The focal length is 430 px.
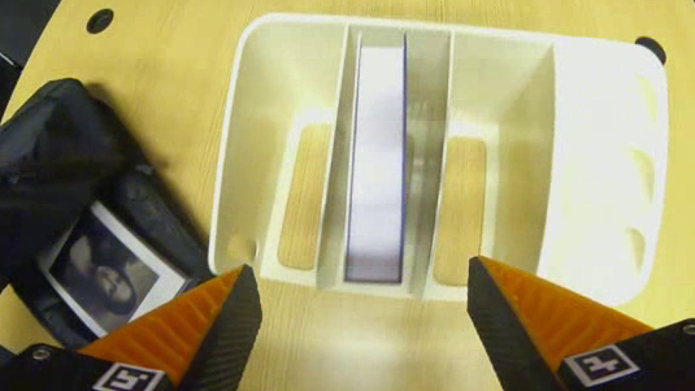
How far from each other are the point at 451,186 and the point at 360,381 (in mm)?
259

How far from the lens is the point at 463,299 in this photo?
41.7cm

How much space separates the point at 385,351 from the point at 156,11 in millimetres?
612

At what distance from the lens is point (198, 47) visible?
20.33 inches

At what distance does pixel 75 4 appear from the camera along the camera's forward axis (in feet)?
1.866

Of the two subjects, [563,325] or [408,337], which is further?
[408,337]

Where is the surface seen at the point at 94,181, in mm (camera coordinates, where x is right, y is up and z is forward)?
(-281, 3, 411)

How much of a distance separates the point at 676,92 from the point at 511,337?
54.4 cm

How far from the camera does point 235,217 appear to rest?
35.9cm

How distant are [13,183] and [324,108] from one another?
1.127 ft

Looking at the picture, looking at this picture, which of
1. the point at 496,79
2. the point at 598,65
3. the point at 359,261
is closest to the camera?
the point at 359,261

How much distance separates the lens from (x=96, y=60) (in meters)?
0.536

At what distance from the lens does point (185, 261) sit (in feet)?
1.446

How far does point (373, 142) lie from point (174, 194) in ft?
1.088

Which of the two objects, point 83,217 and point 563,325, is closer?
point 563,325

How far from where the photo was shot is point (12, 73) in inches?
31.26

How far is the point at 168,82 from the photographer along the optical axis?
0.511m

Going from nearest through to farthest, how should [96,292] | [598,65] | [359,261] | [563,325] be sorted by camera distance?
[563,325] < [359,261] < [598,65] < [96,292]

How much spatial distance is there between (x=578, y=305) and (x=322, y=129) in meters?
0.386

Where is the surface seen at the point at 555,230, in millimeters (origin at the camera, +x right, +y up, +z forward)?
(149, -36, 280)

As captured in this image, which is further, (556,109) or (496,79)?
(496,79)

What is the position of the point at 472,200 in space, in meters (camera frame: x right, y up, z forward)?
(0.132, -0.010, 0.438)

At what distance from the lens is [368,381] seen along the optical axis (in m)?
0.414
